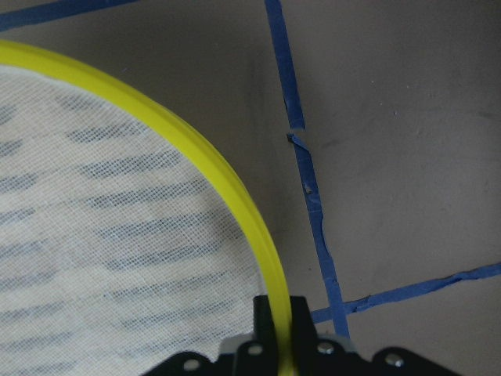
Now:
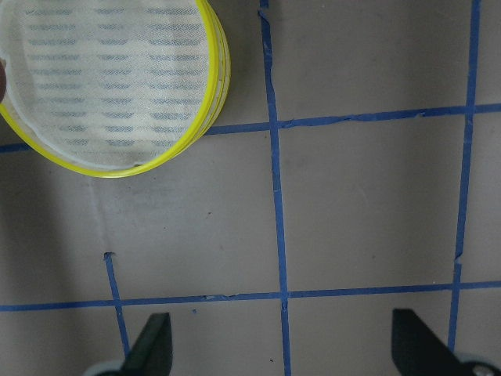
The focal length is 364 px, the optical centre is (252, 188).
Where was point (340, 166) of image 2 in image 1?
[453, 352]
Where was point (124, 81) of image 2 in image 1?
[60, 351]
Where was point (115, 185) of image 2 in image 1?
out of view
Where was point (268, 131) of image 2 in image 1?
[330, 322]
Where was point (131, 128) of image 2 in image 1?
out of view
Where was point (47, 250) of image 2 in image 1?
out of view
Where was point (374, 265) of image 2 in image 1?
out of view
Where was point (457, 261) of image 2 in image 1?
out of view
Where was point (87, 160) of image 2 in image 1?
out of view
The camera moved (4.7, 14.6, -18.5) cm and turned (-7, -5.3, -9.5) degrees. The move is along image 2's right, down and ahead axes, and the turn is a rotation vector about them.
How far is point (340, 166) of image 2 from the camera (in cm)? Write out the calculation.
Match in image 1: (453, 352)
Lens distortion: small
Corrected for the turn = (453, 352) rotated by (7, 5.3, 9.5) degrees = (460, 341)
Disparity in y = 341 - 166 = 175 px
Pixels from centre = 341 - 188 = 153 px
Depth = (focal length × move down - pixels from centre × move ahead) / disparity = (364 × 14.6 - 153 × (-18.5)) / 175 = (5314.4 - (-2830.5)) / 175 = 8144.9 / 175 = 46.5 cm
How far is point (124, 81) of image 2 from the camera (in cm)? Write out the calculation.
Match in image 1: (60, 351)
Lens distortion: small
Corrected for the turn = (60, 351) rotated by (7, 5.3, 9.5) degrees = (89, 267)
Disparity in y = 267 - 81 = 186 px
Pixels from centre = 267 - 188 = 79 px
Depth = (focal length × move down - pixels from centre × move ahead) / disparity = (364 × 14.6 - 79 × (-18.5)) / 186 = (5314.4 - (-1461.5)) / 186 = 6775.9 / 186 = 36.4 cm
